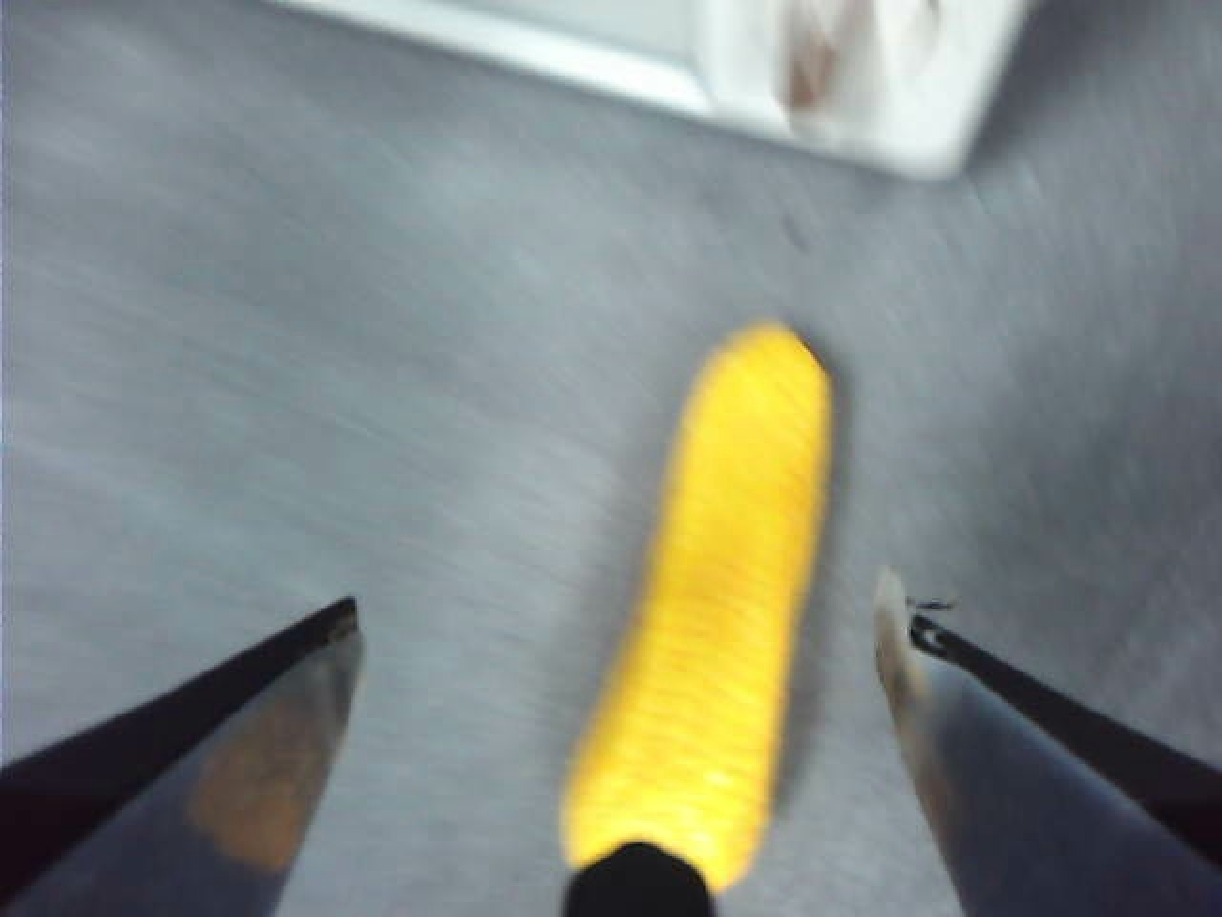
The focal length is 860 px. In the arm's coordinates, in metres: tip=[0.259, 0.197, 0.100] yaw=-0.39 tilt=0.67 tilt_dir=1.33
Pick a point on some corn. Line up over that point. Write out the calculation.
Corn: pixel (716, 591)
Going straight down, the gripper lands at: (658, 652)
Error right in the image: about 0.014 m
Error up in the image: about 0.014 m
Image right, in the arm's axes = (cos(yaw), sin(yaw)) = (cos(-0.39), sin(-0.39)) = (0.925, -0.380)
Image up, in the arm's axes = (-sin(yaw), cos(yaw)) = (0.380, 0.925)
Move = error right * image right + error up * image up = 0.014 * (0.925, -0.380) + 0.014 * (0.380, 0.925) = (0.018, 0.008) m
New position = tip + move = (0.259, 0.197) + (0.018, 0.008) = (0.277, 0.205) m
Length of the move = sqrt(0.018^2 + 0.008^2) = 0.01970 m
Already lined up (within 0.02 m)? 0.01970 < 0.02, so yes
